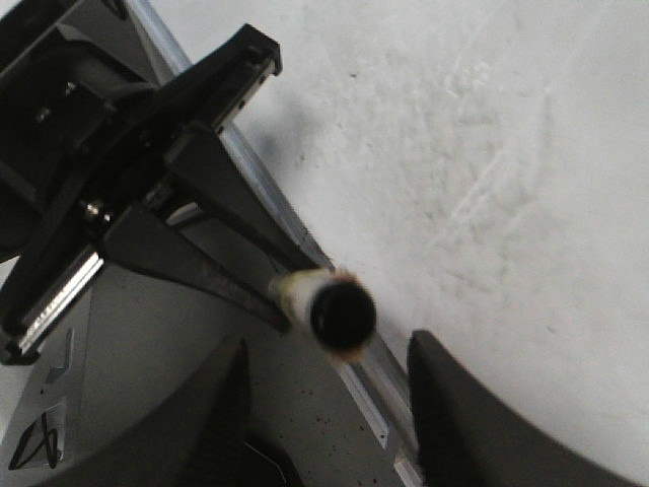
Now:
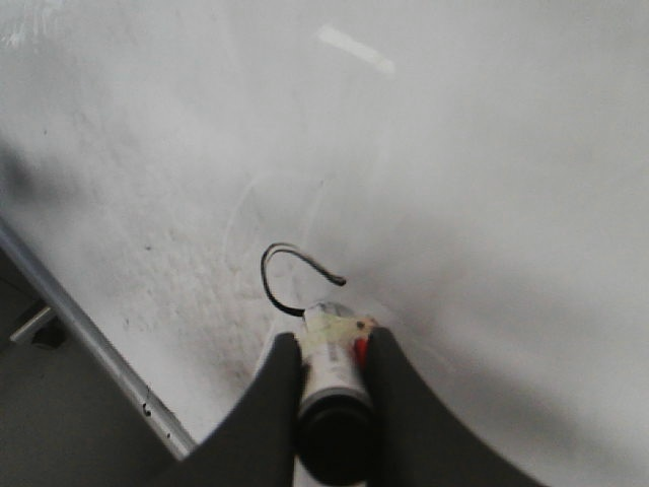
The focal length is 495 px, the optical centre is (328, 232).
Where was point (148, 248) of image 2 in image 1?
[354, 75]
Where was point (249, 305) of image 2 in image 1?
[471, 133]
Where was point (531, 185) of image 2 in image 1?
out of view
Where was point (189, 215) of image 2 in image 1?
[419, 33]
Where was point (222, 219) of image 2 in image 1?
[464, 33]
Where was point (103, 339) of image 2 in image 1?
[267, 181]
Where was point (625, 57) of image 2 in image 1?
out of view
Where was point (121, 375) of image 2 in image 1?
[278, 217]
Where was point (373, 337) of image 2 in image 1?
on the gripper
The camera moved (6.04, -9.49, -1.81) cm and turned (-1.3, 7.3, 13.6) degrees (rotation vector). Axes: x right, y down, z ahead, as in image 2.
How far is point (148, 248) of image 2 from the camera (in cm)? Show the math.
Match in image 1: (354, 75)
Lens distortion: small
Without the rotation = (354, 75) rotated by (1.3, -7.3, -13.6) degrees = (252, 67)
Disparity in y = 67 - 248 = -181 px
Pixels from centre = 67 - 232 = -165 px
Depth = (focal length × move down - pixels from centre × move ahead) / disparity = (495 × (-9.49) - (-165) × (-1.81)) / (-181) = (-4697.55 - 298.65) / (-181) = -4996.2 / (-181) = 27.6 cm
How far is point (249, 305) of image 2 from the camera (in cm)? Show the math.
Match in image 1: (471, 133)
Lens distortion: small
Without the rotation = (471, 133) rotated by (1.3, -7.3, -13.6) degrees = (378, 101)
Disparity in y = 101 - 305 = -204 px
Pixels from centre = 101 - 232 = -131 px
Depth = (focal length × move down - pixels from centre × move ahead) / disparity = (495 × (-9.49) - (-131) × (-1.81)) / (-204) = (-4697.55 - 237.11) / (-204) = -4934.66 / (-204) = 24.2 cm
